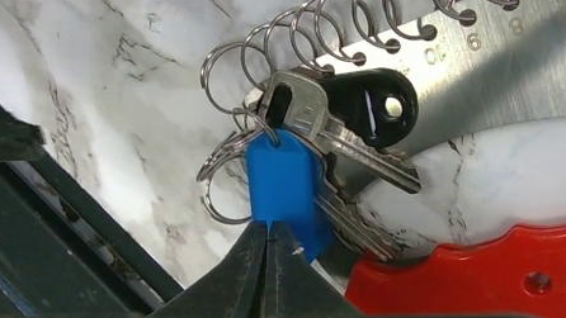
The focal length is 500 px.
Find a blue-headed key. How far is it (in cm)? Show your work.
Pixel: (287, 181)
Edge pixels: (250, 201), (319, 192)
Span in pixels = √((319 − 250)² + (201 − 192)²) = 70 px
Physical span ≈ 2.2 cm
Depth = focal length × physical span / span in pixels = 500 × 2.2 / 70 = 15.7 cm
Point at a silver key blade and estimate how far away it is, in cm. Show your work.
Pixel: (340, 141)
Edge pixels: (322, 130), (419, 190)
Span in pixels = √((419 − 322)² + (190 − 130)²) = 114 px
Physical span ≈ 3.2 cm
Depth = focal length × physical span / span in pixels = 500 × 3.2 / 114 = 14.0 cm
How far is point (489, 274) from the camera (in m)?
0.137
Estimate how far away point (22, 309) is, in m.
0.270
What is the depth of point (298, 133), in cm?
14.7
